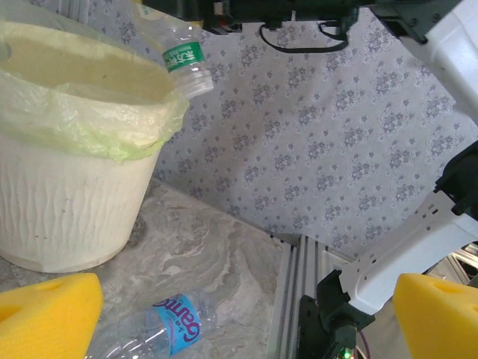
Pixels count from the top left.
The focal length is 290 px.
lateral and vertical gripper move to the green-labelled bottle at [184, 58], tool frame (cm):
6.1 left, 5.5 up
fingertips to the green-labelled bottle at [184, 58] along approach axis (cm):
23.9
